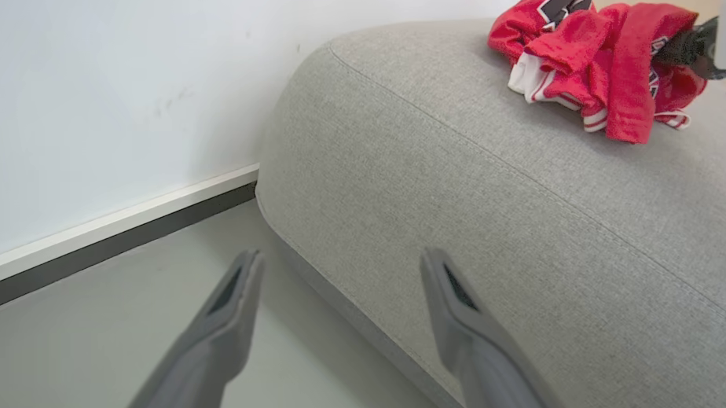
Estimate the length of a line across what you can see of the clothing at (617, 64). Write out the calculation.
Real size ≈ 19.1 cm
Opposite edges: (492, 27), (702, 89)
Size in pixels = √((702 - 492)² + (89 - 27)²) = 219 px
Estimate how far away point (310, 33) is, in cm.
54.3
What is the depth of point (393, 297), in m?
0.386
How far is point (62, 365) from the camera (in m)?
0.407
